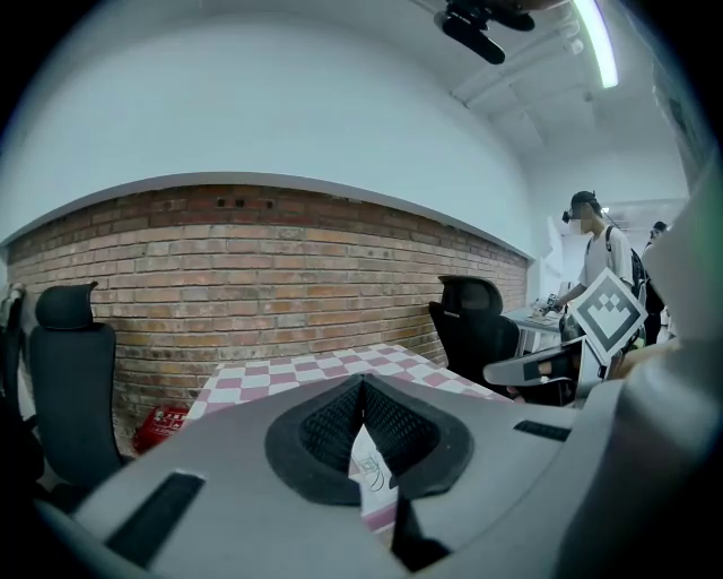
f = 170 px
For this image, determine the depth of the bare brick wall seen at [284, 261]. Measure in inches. 24.7 inches, roughly.
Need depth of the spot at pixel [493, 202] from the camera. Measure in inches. It's roughly 44.1 inches from the lens.
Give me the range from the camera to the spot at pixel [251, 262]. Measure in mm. Approximately 575 millimetres.
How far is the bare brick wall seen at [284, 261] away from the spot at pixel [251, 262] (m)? The distance is about 0.125 metres.
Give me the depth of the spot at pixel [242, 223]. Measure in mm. It's about 549 millimetres away.
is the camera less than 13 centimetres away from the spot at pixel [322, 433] Yes.
